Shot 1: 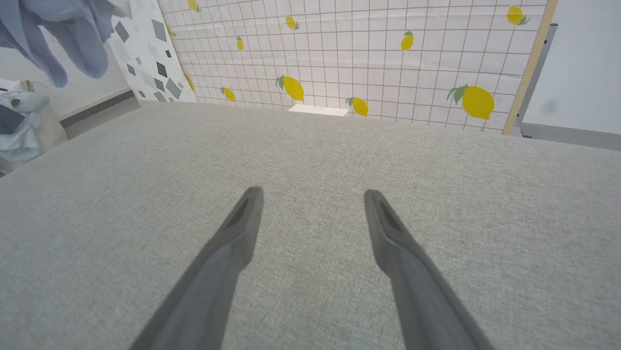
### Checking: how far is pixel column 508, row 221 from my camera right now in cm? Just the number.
18.0

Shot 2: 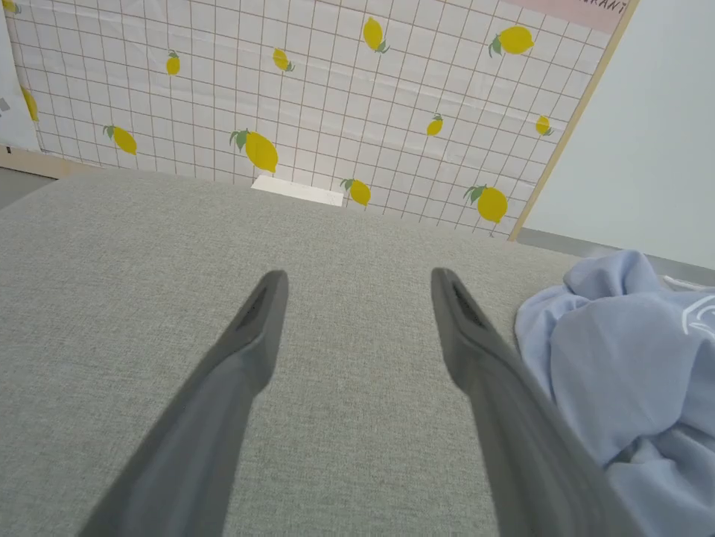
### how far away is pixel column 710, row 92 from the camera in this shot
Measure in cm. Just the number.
91.1

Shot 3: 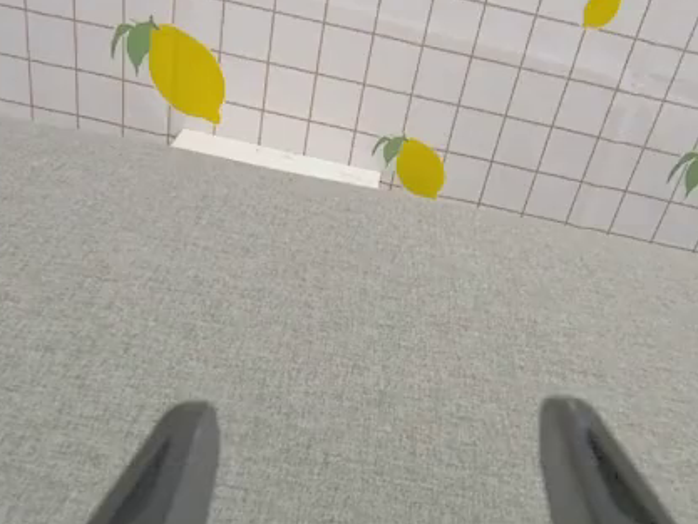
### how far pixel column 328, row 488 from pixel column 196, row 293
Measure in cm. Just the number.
9.2

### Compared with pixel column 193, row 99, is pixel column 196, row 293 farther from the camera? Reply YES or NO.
NO

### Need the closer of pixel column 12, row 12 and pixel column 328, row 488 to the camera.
pixel column 328, row 488

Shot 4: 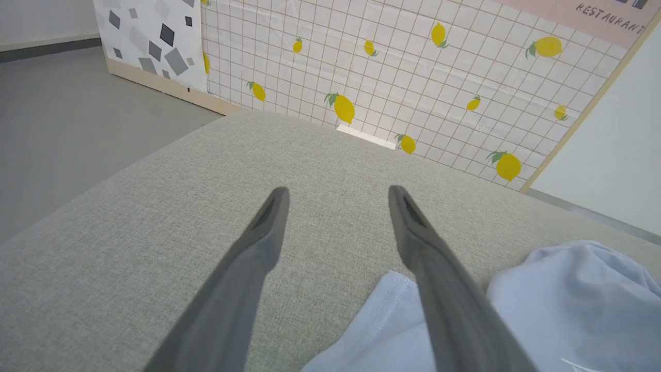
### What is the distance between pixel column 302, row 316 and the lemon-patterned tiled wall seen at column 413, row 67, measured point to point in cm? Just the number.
77.9

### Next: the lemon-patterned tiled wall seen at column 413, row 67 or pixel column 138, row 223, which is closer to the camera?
pixel column 138, row 223

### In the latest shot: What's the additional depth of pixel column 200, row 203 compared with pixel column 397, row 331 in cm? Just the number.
6.1

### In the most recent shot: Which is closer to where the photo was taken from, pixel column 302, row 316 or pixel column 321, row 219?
pixel column 302, row 316

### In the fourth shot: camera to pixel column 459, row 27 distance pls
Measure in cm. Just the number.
67.2

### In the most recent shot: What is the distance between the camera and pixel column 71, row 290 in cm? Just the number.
15.4

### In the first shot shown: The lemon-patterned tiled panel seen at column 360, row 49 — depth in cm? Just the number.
74.7

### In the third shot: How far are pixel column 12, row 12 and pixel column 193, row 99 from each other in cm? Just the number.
19.4

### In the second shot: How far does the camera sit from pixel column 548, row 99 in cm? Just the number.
76.9

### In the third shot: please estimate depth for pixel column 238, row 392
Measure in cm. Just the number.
22.5

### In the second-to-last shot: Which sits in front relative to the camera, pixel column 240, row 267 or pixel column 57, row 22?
pixel column 240, row 267

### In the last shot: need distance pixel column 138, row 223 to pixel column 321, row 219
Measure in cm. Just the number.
15.4

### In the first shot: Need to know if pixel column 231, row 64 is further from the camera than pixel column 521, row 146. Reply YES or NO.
YES

